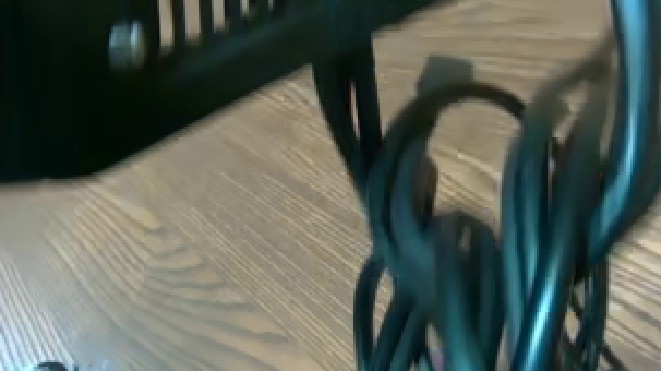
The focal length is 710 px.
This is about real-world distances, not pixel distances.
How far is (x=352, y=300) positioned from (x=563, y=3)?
0.255 meters

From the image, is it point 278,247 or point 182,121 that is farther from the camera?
point 278,247

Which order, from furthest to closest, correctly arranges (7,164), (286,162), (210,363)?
(286,162), (210,363), (7,164)

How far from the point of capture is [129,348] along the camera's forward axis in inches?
21.03

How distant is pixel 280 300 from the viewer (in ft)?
1.580

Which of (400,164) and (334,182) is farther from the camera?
(334,182)

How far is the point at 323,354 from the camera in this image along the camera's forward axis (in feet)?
1.446

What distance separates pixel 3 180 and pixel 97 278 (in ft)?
1.719

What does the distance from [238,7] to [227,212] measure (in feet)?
1.478

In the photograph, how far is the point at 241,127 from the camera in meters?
0.608

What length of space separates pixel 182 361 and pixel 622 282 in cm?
29.5

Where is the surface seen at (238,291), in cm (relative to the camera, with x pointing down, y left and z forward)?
(7.4, 6.4, 50.7)

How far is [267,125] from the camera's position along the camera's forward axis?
592mm

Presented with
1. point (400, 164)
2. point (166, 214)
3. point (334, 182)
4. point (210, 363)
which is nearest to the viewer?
point (400, 164)

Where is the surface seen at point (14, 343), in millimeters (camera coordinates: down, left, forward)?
(133, 267, 612)

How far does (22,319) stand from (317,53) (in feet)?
1.911

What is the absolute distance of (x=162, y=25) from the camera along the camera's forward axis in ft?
0.365

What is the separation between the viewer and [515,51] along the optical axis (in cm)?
49.0

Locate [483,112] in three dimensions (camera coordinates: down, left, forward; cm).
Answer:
(-5.0, -10.4, 47.6)

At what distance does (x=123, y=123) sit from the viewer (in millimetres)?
106

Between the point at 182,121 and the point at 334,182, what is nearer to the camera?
the point at 182,121

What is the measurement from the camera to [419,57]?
540 millimetres

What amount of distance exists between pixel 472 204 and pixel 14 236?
0.481m
